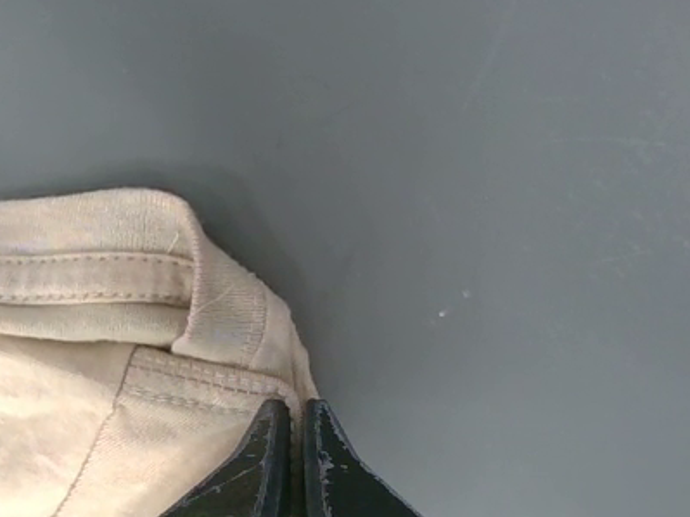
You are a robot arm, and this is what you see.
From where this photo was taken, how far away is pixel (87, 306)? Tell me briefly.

About 146 millimeters from the camera.

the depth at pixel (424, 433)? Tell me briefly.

Somewhere near 156 millimeters.

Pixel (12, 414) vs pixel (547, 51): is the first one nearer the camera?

Nope

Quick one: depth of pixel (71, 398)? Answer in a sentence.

Its depth is about 149 millimeters.

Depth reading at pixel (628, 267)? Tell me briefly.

Maybe 141 millimeters.

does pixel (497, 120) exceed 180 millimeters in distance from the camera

Nope

